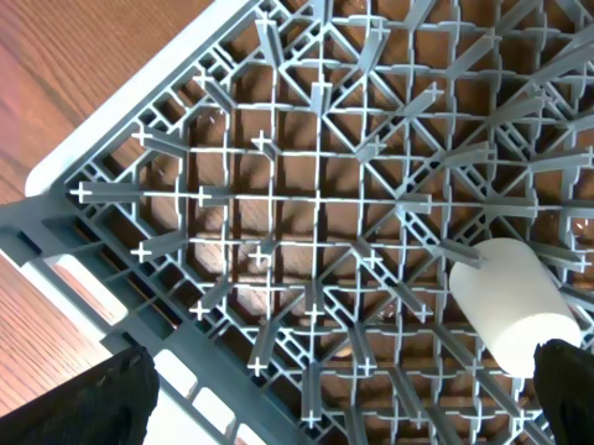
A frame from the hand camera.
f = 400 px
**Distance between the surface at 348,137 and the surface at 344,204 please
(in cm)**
Roughly 4.8 centimetres.

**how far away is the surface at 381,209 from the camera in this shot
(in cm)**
It's roughly 28.7 centimetres from the lens.

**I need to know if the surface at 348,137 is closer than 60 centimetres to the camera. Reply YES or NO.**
YES

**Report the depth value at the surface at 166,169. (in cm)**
Depth: 29.0 centimetres.

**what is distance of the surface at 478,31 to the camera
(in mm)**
I'd say 269 millimetres.

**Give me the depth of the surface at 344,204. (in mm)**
I'd say 289 millimetres.

